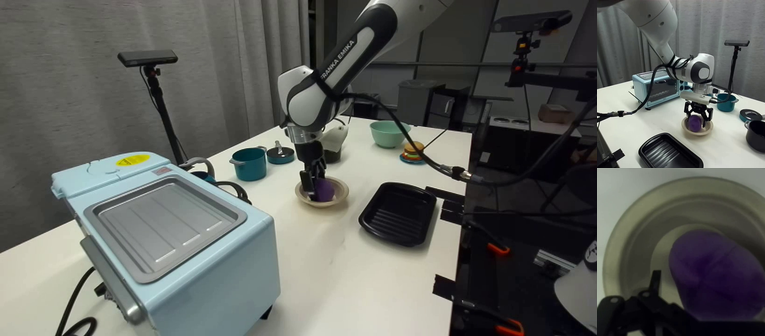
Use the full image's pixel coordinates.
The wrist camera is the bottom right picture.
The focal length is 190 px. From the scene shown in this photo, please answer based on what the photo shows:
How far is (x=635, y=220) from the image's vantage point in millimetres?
144

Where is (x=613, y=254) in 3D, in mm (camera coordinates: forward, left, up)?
(145, 53, -2)

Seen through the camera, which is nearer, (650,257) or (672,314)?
(672,314)

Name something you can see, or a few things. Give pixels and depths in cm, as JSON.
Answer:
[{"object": "cream-beige bowl", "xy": [613, 259], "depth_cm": 14.6}, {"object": "purple plush toy", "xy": [718, 272], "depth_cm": 12.7}]

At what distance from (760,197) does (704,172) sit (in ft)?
0.184

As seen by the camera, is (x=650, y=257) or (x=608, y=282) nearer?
(x=608, y=282)

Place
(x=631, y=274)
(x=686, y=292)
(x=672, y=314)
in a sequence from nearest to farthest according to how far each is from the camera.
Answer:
(x=672, y=314) → (x=686, y=292) → (x=631, y=274)

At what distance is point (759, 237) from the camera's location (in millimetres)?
165

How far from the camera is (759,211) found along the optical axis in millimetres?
153

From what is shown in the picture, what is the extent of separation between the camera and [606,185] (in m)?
0.170

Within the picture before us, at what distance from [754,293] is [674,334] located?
0.217ft

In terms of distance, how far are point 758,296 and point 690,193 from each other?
0.089 meters

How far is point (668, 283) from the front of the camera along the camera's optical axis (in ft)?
0.600

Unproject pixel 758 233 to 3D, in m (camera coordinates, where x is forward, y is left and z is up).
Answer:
(0.164, -0.065, 0.016)

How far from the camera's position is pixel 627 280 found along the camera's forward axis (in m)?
0.158

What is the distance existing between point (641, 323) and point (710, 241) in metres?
0.076

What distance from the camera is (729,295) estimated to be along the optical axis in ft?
0.403

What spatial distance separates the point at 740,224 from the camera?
0.550ft
